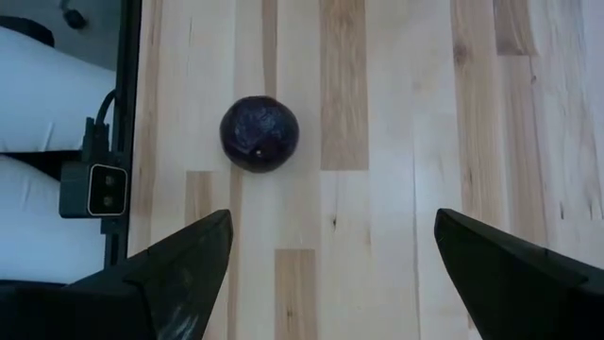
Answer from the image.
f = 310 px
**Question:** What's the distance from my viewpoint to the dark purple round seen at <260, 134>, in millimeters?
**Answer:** Roughly 246 mm

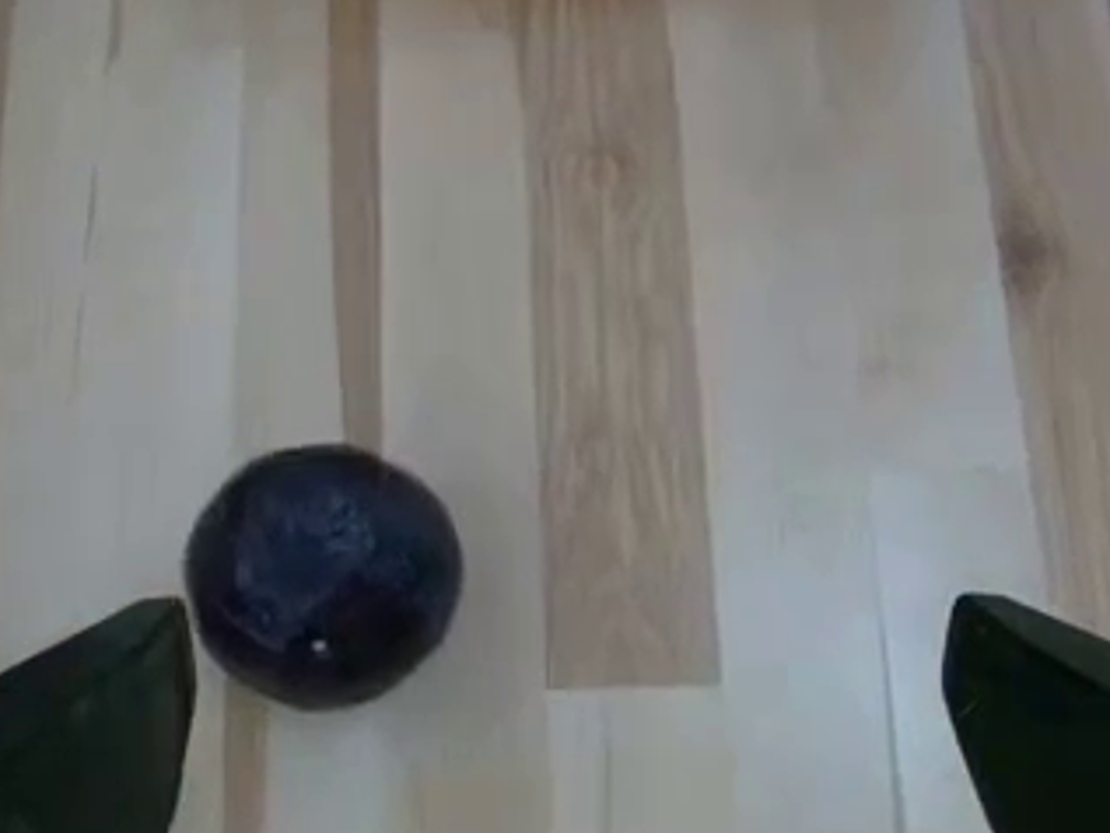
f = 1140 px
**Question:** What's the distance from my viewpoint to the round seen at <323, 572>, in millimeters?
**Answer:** Roughly 261 mm

